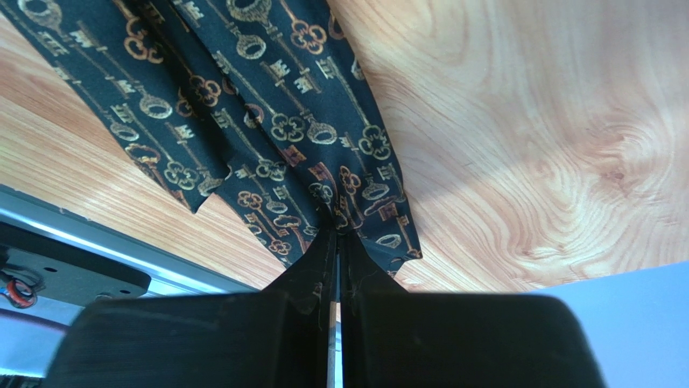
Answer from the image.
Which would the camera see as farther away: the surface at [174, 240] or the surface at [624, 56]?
Looks like the surface at [174, 240].

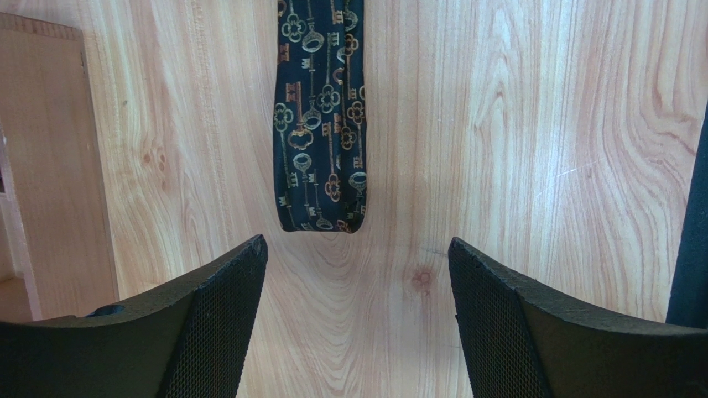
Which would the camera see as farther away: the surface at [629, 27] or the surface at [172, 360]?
Looks like the surface at [629, 27].

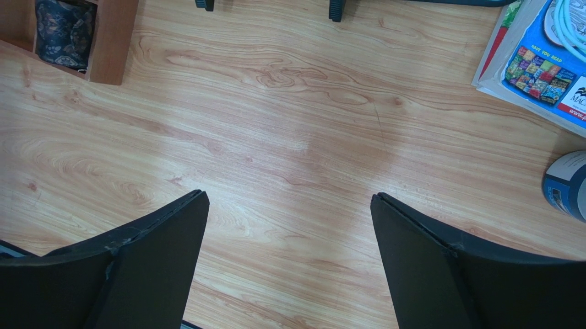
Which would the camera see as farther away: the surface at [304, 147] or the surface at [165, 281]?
Looks like the surface at [304, 147].

